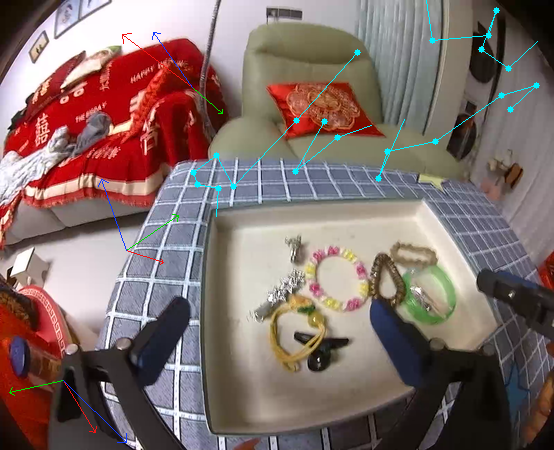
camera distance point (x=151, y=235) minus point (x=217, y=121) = -0.837 metres
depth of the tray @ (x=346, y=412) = 0.119 metres
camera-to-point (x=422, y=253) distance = 0.215 metres
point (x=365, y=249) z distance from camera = 0.231 metres
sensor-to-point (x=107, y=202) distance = 0.742 metres
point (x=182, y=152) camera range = 0.679 metres
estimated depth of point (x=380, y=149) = 0.649 metres
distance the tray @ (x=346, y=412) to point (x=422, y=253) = 0.193 metres
